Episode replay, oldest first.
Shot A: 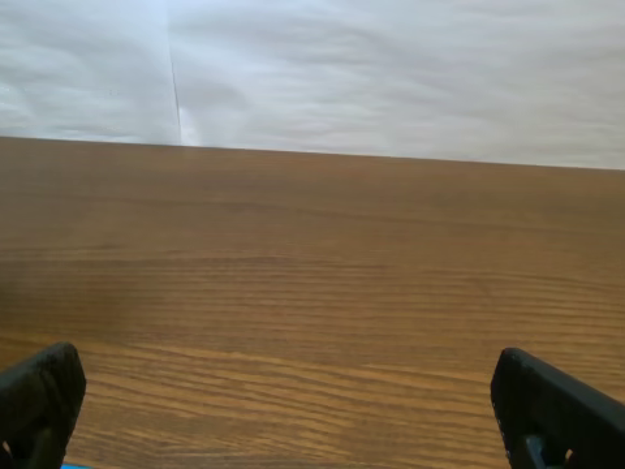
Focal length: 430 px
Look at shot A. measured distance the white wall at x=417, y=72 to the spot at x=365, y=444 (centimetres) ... 47.1
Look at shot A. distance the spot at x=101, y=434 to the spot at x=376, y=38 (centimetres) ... 52.1
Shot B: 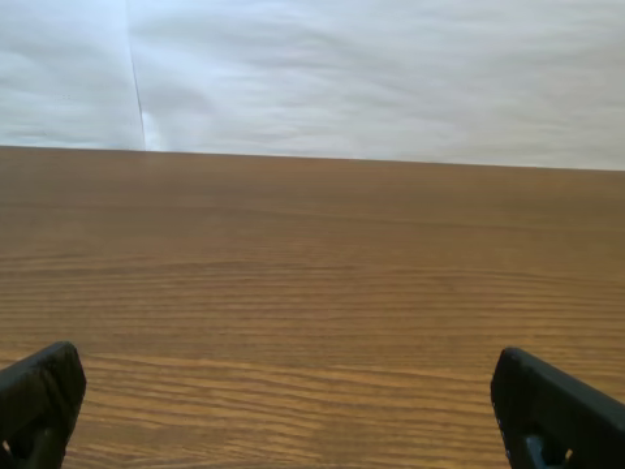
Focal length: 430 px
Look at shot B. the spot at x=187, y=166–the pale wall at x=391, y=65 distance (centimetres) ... 30.7
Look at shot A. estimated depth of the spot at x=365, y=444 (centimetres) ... 26.5
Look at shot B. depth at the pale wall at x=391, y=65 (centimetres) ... 57.1
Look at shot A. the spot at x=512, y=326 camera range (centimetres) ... 36.2
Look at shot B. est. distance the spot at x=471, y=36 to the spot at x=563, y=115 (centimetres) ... 18.2
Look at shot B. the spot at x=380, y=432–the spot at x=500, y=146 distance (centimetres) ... 50.1
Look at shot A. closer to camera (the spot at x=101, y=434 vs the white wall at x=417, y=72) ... spot at x=101, y=434
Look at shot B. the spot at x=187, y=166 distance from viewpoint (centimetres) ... 59.3
